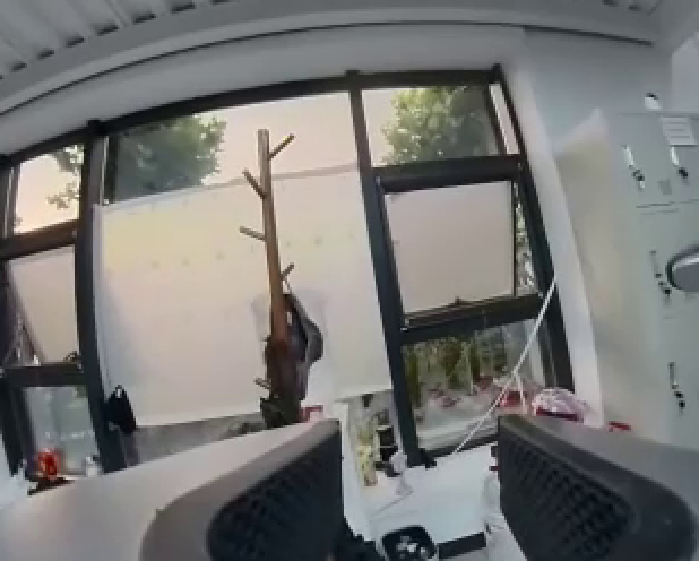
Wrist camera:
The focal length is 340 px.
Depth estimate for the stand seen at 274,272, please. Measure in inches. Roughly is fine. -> The stand seen at 274,272 sits 34 in from the camera.
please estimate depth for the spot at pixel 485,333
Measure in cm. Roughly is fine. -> From the lens, the spot at pixel 485,333 is about 182 cm away.
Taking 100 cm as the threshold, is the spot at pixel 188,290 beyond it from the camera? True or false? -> True.
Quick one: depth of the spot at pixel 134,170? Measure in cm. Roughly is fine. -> The spot at pixel 134,170 sits 194 cm from the camera.
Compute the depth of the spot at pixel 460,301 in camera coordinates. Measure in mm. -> The camera is separated from the spot at pixel 460,301 by 1806 mm.
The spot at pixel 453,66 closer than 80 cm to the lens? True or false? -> False.
